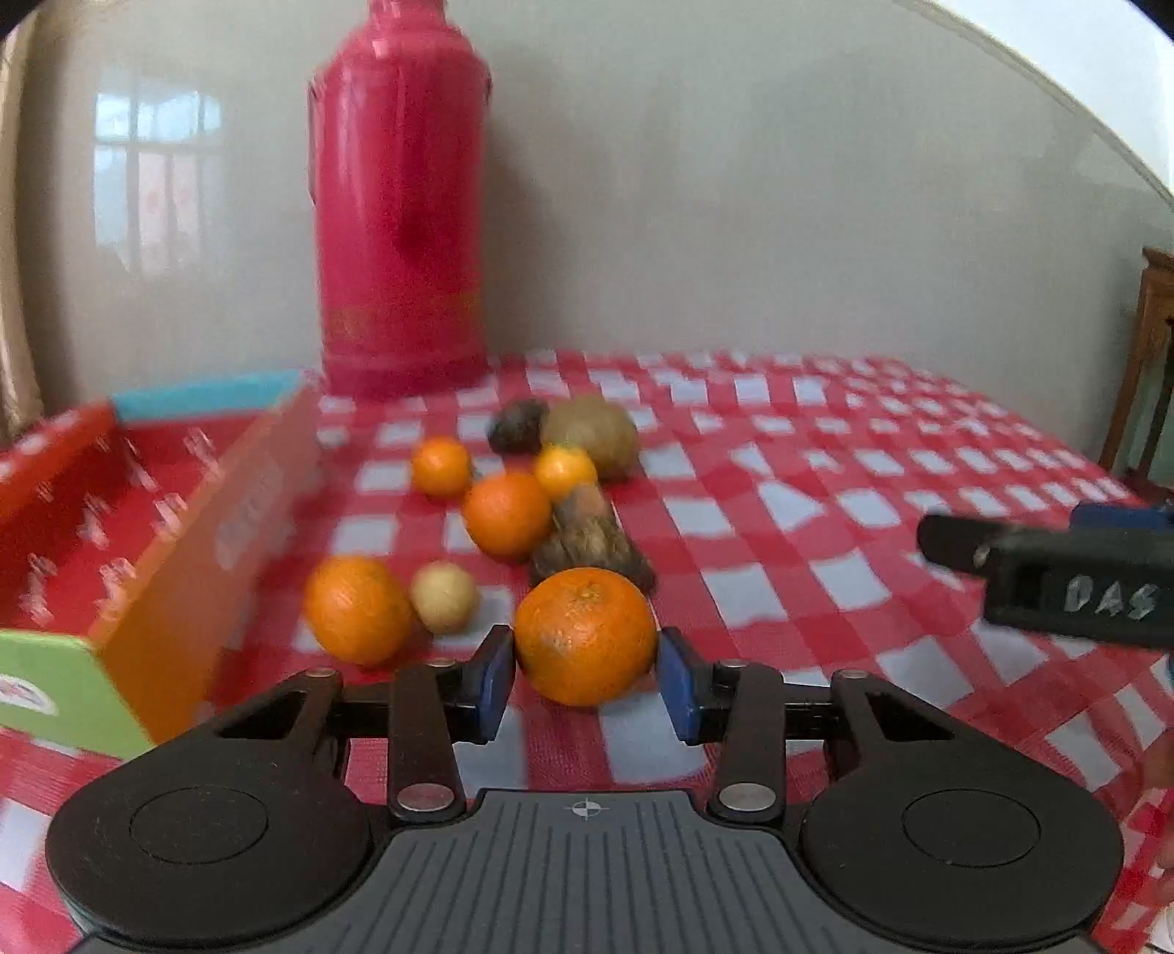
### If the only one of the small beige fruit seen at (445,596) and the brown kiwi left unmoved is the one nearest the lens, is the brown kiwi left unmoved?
No.

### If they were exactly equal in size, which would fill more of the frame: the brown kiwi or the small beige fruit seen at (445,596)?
The small beige fruit.

